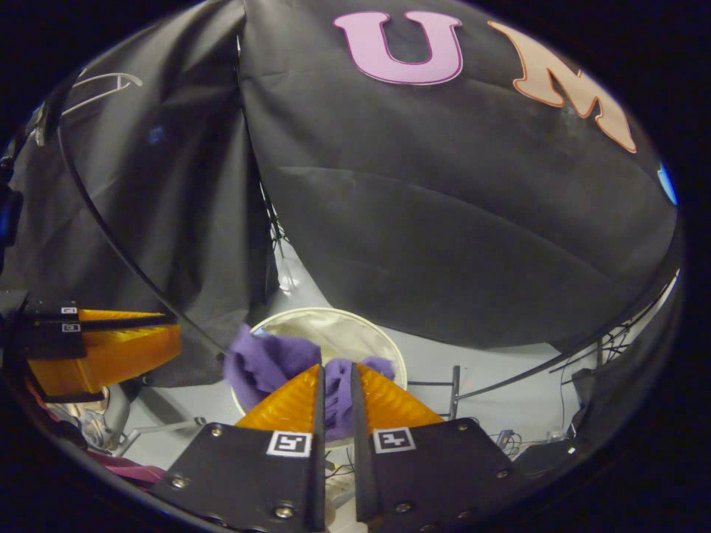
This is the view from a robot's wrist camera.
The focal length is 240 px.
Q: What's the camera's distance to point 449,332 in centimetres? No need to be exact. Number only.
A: 85
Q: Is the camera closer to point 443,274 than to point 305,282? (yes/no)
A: yes
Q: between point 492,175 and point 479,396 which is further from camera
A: point 479,396
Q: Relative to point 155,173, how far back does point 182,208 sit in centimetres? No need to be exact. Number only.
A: 12
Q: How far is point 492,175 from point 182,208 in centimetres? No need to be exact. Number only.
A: 76
